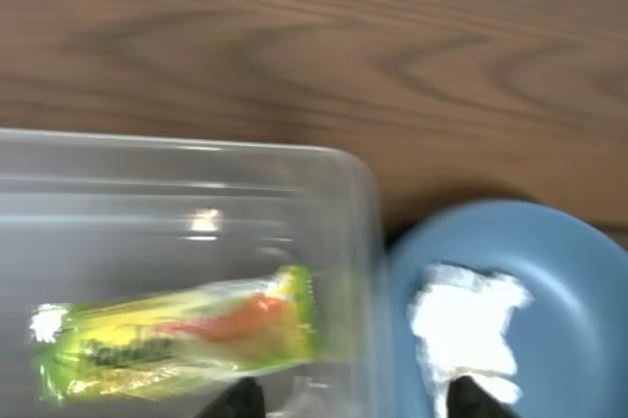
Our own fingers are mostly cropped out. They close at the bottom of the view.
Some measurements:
Query: Should the hand be moved left or right to match up with the wrapper at 150,346? Reply in plain English.
Result: Left for the wrapper at 150,346.
Query: What distance is the dark blue plate at 605,379 from the robot's fingertips? [cm] Reply in plain English.
Result: approx 25.2 centimetres
Query: The wrapper at 150,346 — how far ahead of the fingertips along the approach axis? [cm] Reply in plain English.
Result: Approximately 9.7 centimetres.
